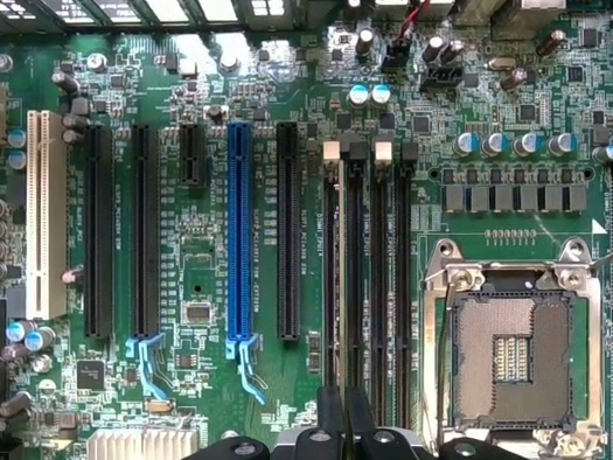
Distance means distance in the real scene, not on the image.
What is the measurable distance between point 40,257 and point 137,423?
82mm

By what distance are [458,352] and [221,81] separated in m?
0.156

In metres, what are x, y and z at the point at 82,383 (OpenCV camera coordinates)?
(-0.098, 0.067, 0.199)

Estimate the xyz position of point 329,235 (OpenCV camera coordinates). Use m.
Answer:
(0.010, 0.002, 0.198)

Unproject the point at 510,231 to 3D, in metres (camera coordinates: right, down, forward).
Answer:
(0.088, 0.001, 0.198)

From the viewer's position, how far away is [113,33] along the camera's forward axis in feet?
0.661

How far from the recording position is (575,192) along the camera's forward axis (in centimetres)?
19.1

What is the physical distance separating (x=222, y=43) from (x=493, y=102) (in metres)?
0.121

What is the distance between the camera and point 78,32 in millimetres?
201

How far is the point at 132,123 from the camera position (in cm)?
20.1

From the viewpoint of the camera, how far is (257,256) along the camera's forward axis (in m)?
0.199

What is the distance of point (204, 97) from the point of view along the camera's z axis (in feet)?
0.659

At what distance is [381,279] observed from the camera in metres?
0.197

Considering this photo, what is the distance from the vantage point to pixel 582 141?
0.649 feet

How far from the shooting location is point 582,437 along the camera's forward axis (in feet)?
0.636

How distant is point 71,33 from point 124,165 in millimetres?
64

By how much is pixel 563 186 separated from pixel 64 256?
21.4 cm

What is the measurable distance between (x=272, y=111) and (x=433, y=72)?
0.070 m
